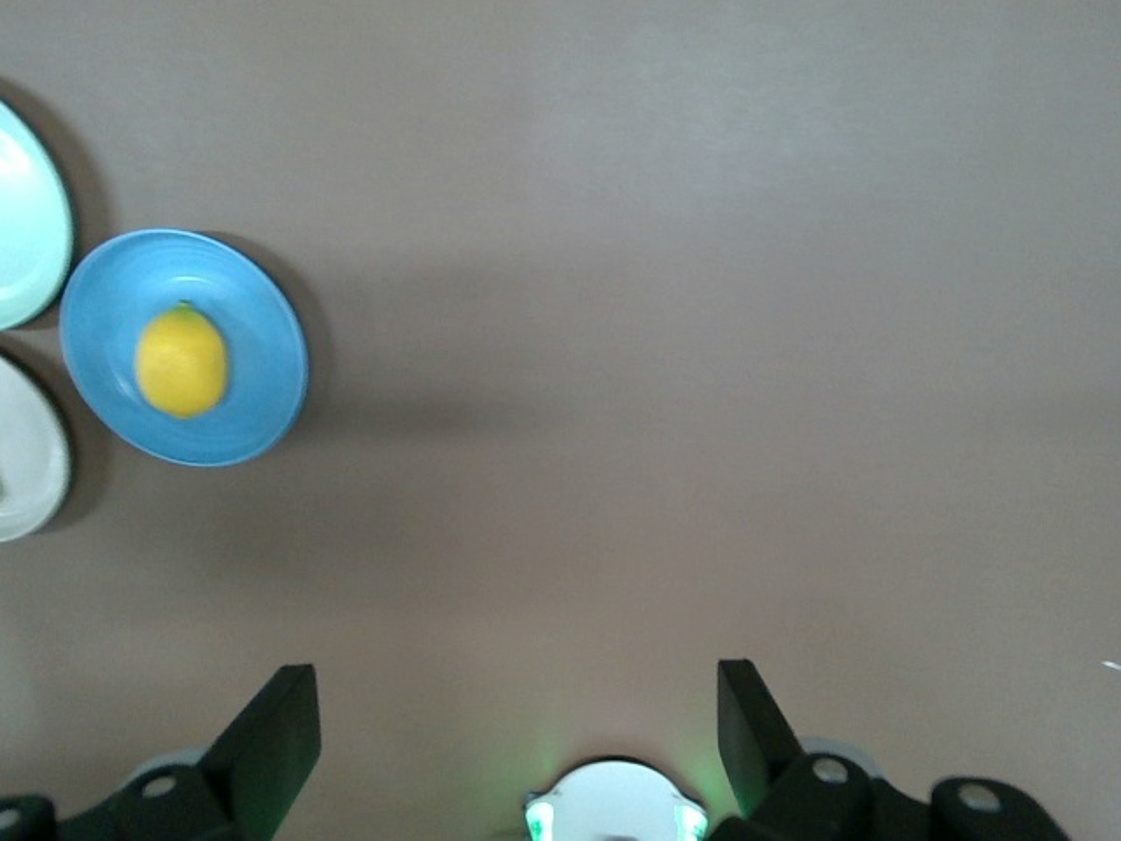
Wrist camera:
The lemon or the blue plate at column 142, row 272, which is larger in reality? Return JSON.
Answer:
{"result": "blue plate"}
How should the blue plate at column 142, row 272 be displaced, using the camera's left/right, up/down and forward/back directions, so that it sits where the lemon at column 181, row 349 is? Answer in cm. Positive means left and up and forward. Return JSON.
Answer:
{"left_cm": -4.8, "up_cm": -6.5, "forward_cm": -3.0}
